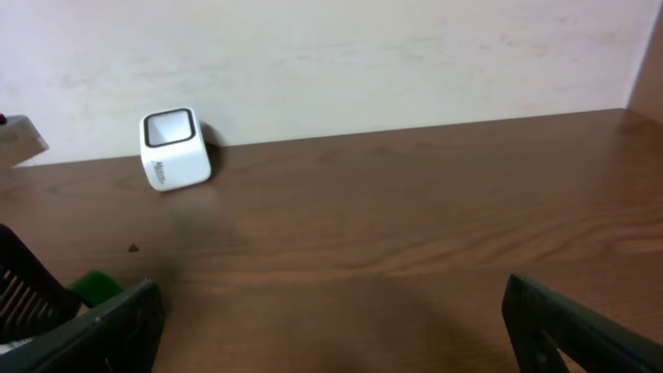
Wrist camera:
The TCP must translate sideways to align with the scanner, by 0.219 metres to the left.
Right now, the green lid is 0.241 metres from the gripper tips.
Counting only the direction the gripper points, the scanner is ahead of the jaw tips by 0.374 metres.
